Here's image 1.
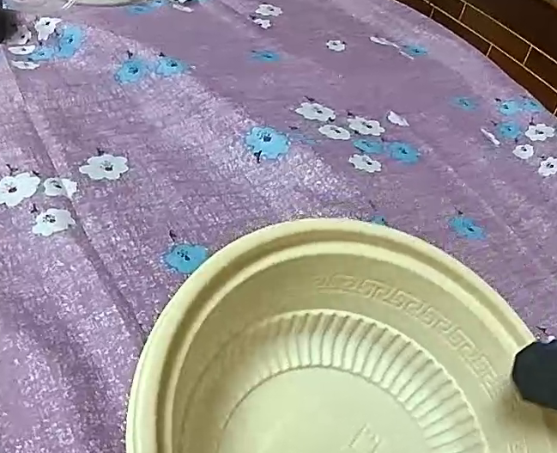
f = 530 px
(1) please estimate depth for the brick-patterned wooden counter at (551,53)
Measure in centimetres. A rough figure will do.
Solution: 93 centimeters
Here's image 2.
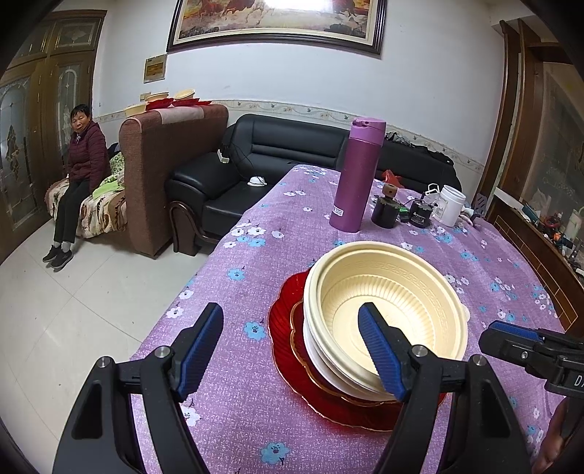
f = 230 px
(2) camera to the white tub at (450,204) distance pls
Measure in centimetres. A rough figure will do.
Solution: 53 centimeters
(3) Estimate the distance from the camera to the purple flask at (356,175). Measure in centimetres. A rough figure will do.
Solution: 37 centimeters
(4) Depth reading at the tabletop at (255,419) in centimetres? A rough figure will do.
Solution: 14 centimeters
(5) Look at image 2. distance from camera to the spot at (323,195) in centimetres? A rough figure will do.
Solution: 57 centimeters
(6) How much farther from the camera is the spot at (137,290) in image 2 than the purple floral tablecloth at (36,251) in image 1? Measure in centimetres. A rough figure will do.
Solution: 87 centimeters
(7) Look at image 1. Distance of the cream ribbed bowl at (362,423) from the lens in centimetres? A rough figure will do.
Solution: 16 centimeters
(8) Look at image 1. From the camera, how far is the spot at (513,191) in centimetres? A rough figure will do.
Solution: 35 centimeters
